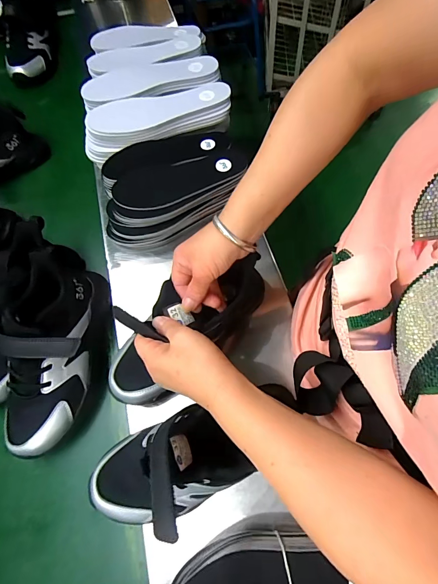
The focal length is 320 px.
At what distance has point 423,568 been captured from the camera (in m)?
0.182

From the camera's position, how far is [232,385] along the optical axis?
270 millimetres

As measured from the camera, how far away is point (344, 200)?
0.630 m

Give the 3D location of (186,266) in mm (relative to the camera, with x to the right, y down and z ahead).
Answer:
(-32, -29, 344)

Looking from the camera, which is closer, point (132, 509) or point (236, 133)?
point (132, 509)

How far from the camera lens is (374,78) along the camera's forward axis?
0.764 ft

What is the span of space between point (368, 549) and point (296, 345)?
7.36 inches

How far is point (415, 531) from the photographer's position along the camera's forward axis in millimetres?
192

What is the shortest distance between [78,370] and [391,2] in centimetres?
45.7

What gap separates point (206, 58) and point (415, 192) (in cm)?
53.8

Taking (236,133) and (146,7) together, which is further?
(236,133)

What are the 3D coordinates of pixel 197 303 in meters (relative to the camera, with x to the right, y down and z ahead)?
(-0.021, 0.010, 0.348)

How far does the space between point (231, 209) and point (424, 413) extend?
22.0 cm

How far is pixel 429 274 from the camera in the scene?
6.47 inches

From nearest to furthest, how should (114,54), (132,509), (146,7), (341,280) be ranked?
1. (341,280)
2. (132,509)
3. (114,54)
4. (146,7)

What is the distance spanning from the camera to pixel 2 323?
352mm

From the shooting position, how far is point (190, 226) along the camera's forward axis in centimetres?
49.2

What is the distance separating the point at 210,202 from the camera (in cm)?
46.9

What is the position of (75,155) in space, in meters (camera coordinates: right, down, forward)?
(-0.267, -0.261, 0.611)

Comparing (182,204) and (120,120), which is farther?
(120,120)

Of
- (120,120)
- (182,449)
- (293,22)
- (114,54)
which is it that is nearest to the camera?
(182,449)

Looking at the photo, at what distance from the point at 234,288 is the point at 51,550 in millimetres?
344

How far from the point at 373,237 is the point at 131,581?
415mm
